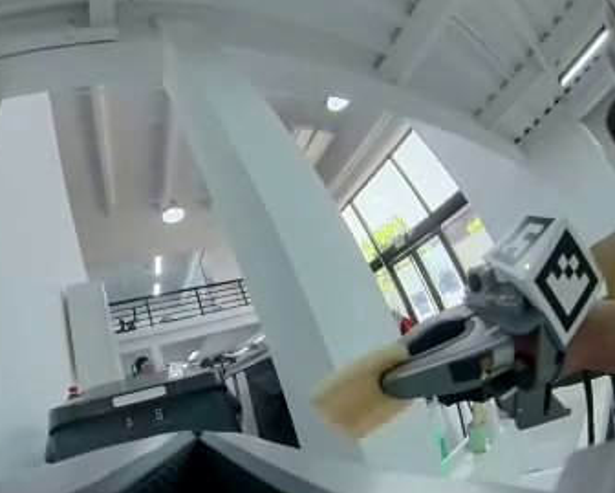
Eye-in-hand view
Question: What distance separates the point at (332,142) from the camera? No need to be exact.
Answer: 639 centimeters

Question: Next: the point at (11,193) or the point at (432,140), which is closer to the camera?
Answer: The point at (11,193)

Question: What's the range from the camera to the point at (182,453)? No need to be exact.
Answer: 7 centimeters

